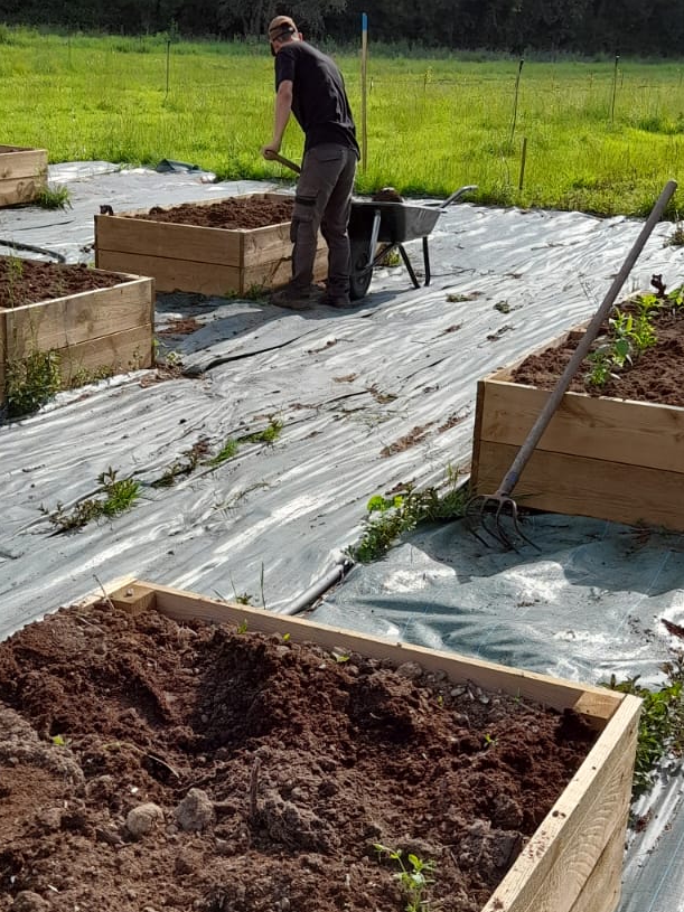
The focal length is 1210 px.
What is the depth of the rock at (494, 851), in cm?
236.1
